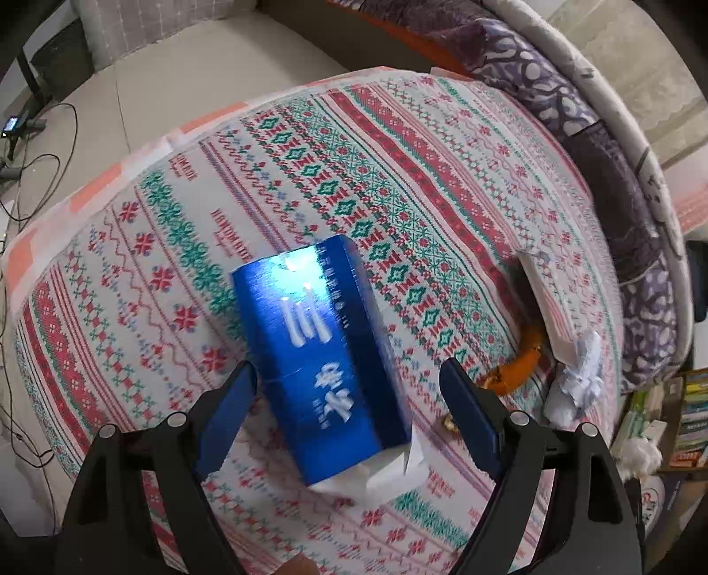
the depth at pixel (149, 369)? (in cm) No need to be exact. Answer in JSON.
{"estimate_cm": 12}
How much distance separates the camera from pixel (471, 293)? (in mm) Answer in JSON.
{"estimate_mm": 186}
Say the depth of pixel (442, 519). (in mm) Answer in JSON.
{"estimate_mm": 146}
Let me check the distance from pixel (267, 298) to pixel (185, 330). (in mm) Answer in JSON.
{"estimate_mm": 68}
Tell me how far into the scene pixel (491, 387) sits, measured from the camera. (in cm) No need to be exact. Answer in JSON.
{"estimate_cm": 16}
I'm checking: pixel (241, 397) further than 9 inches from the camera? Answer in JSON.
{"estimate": false}
